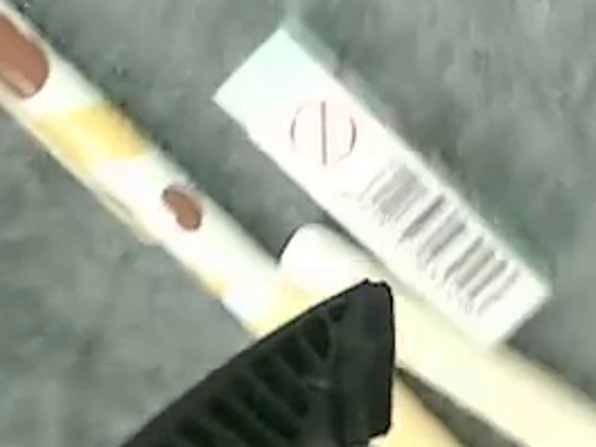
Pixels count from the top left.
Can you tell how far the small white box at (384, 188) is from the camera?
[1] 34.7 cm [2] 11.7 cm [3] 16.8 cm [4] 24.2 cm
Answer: [3] 16.8 cm
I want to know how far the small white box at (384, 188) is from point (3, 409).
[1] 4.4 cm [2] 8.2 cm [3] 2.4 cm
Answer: [2] 8.2 cm
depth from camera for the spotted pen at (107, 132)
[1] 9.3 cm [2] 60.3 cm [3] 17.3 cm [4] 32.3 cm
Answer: [3] 17.3 cm
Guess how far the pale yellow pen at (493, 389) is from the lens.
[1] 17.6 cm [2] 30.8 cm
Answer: [1] 17.6 cm
